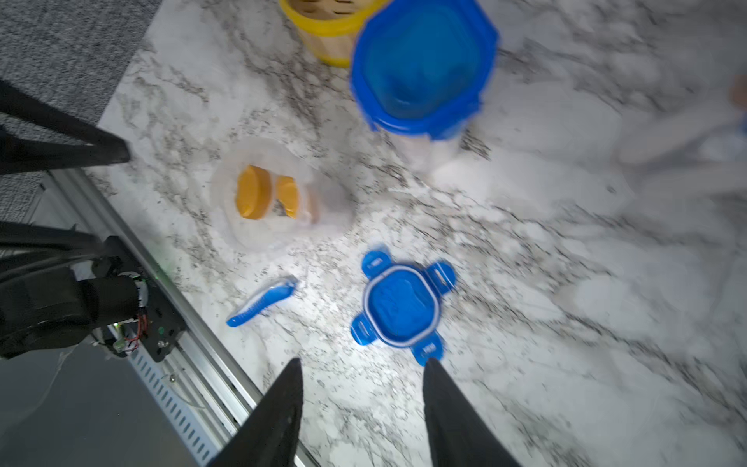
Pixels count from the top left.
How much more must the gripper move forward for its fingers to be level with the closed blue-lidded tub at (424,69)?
Looking down the gripper's axis, the fingertips are behind the closed blue-lidded tub at (424,69) by 12.7 centimeters.

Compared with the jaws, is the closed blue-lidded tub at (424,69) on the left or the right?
Relative to my fingers, the closed blue-lidded tub at (424,69) is on my right.

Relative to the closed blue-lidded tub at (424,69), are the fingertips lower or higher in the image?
In the image, the fingertips appear lower than the closed blue-lidded tub at (424,69).

